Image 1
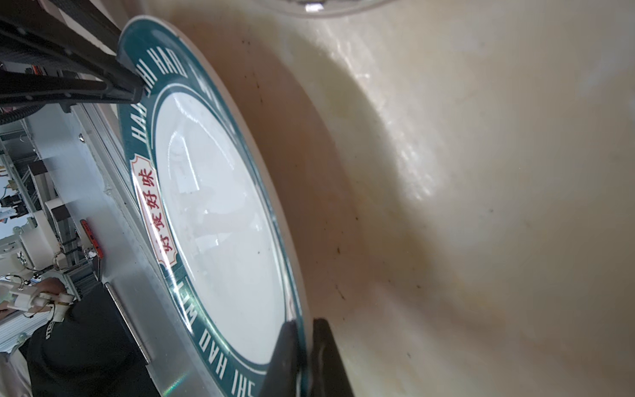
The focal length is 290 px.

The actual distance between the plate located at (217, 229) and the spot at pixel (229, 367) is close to 3.2 inches.
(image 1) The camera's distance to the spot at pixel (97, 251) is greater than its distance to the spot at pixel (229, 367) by 12.8 inches.
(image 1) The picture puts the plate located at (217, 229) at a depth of 6.0 inches.
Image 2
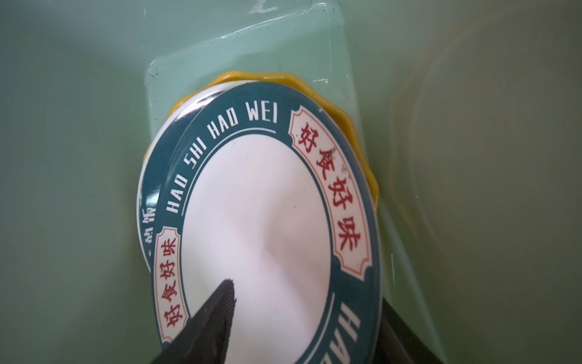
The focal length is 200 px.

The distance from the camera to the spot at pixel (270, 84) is 4.1 inches.
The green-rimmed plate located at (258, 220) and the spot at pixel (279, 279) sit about 1.3 inches from each other.
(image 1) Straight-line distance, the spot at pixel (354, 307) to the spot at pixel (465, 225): 2.3 inches.
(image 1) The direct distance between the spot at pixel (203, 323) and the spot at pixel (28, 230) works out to 37.6 inches.
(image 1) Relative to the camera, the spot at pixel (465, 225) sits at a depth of 3.0 inches.
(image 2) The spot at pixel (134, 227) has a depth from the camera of 7.0 inches.
